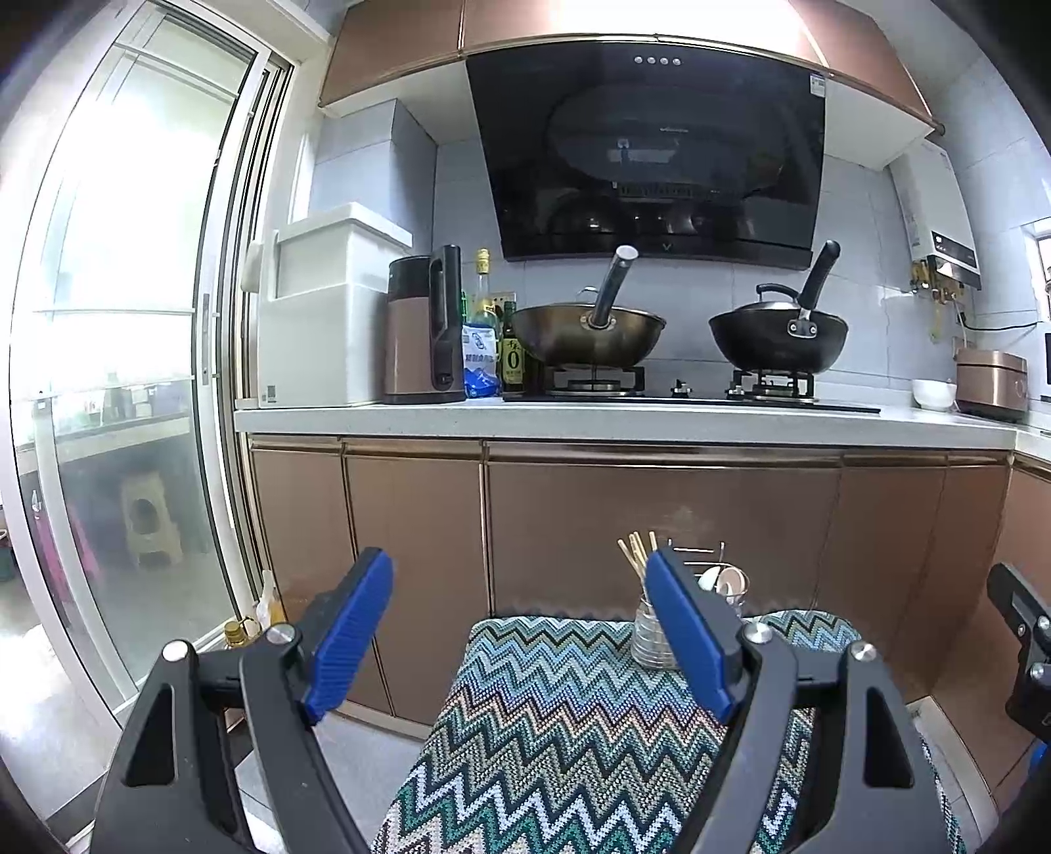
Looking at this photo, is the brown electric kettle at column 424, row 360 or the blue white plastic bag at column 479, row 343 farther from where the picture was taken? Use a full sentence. Between the blue white plastic bag at column 479, row 343 and the brown electric kettle at column 424, row 360, the one that lies farther from the camera is the blue white plastic bag.
